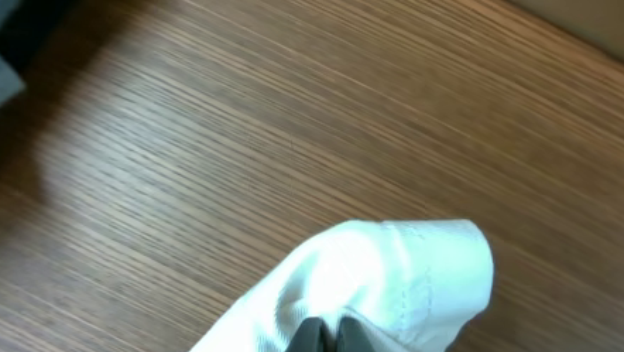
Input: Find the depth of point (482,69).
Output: 20.3 cm
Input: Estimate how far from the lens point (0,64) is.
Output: 18.4 cm
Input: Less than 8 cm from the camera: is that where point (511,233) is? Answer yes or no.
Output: no
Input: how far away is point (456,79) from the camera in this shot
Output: 20.2 cm
